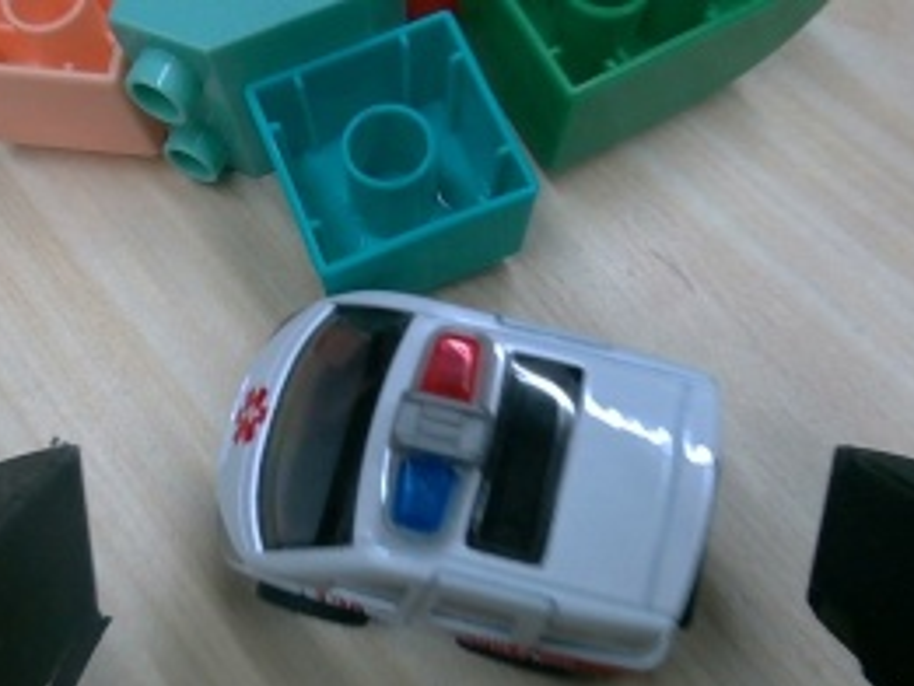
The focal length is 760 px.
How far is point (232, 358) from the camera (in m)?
0.12
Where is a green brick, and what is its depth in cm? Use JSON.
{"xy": [625, 54], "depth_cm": 10.9}
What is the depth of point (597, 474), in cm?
7.5
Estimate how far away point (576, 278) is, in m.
0.12
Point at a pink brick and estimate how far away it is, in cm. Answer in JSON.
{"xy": [26, 61], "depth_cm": 11.3}
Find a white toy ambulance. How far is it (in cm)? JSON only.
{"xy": [467, 481], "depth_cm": 7.4}
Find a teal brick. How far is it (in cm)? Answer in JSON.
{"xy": [397, 159], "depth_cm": 11.0}
